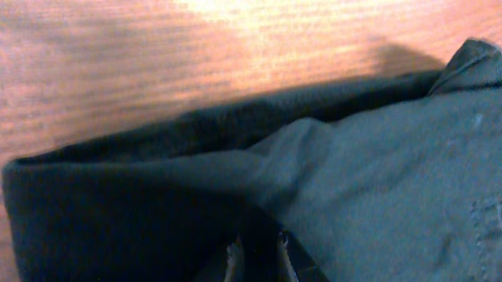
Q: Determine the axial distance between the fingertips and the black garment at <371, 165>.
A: roughly 4.9 cm
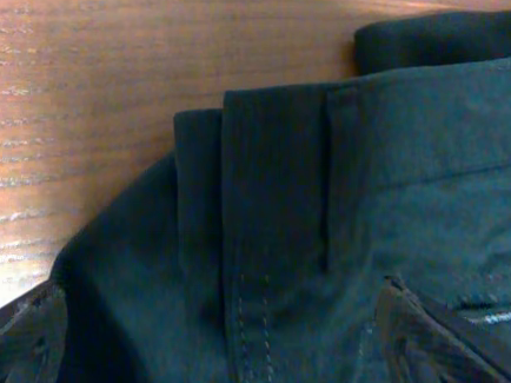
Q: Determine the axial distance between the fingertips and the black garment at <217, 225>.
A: roughly 2.6 cm
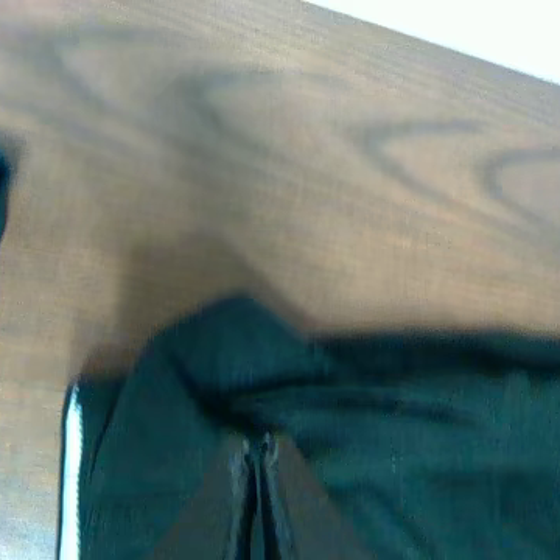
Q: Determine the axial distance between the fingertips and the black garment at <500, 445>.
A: roughly 14.6 cm
